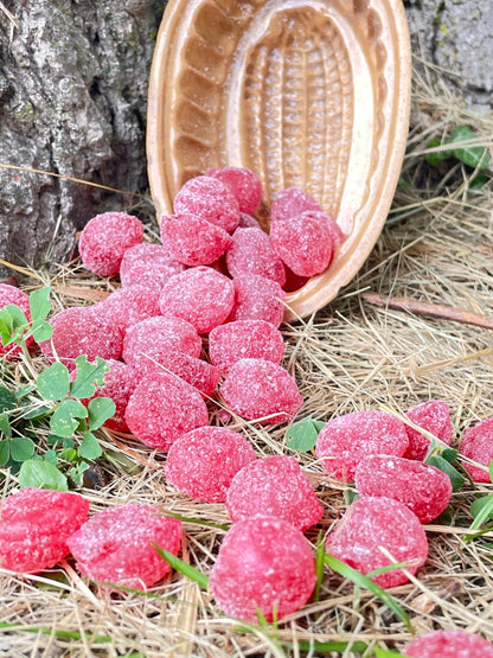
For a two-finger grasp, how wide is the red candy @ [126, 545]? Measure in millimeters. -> 19 millimeters
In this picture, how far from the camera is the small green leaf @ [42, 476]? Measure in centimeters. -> 26 centimeters
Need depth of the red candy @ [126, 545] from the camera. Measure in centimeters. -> 23 centimeters
